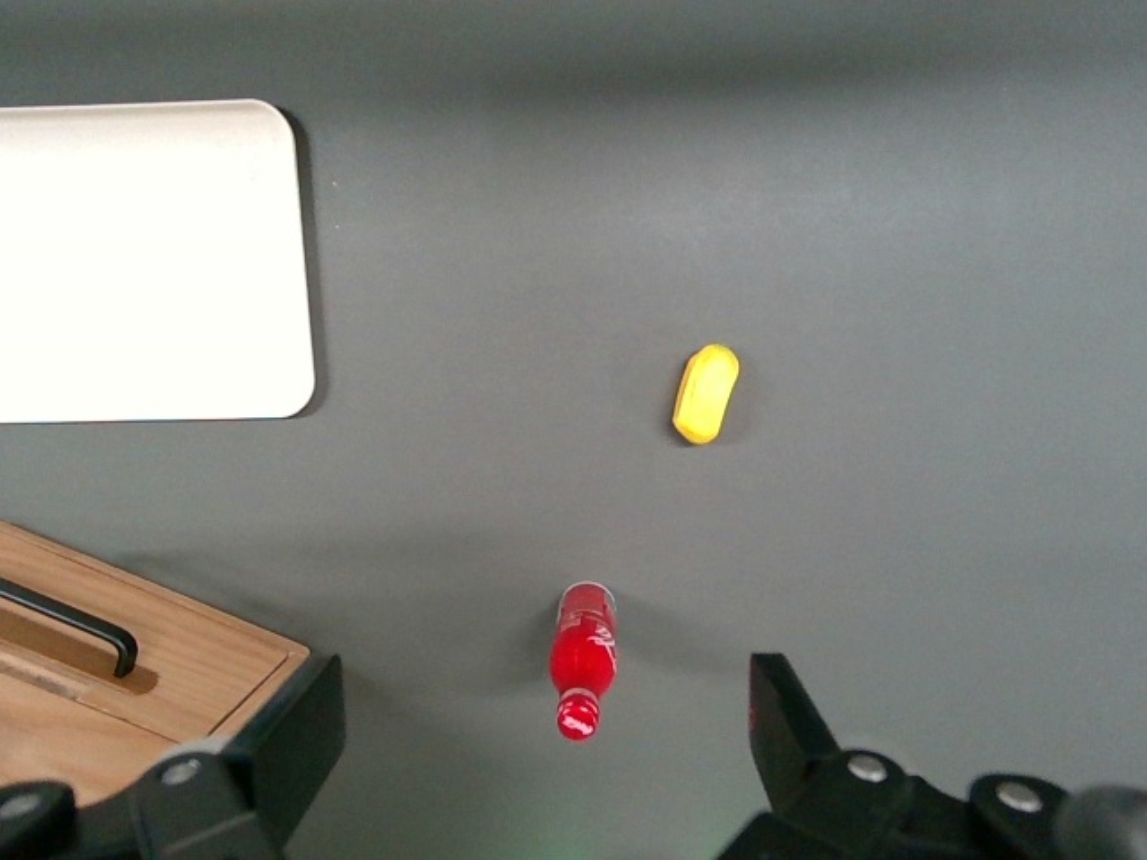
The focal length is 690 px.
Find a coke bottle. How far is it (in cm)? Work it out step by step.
Location: (583, 654)
Edges: (551, 662), (615, 662)
Size in the image = 615 - 551 = 64 px
Real size ≈ 5.0 cm
Distance = focal length · real size / size in the image = 690 · 5.0 / 64 = 53.9 cm
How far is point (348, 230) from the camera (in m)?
0.595
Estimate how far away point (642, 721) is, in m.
0.663
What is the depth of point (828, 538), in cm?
63.2
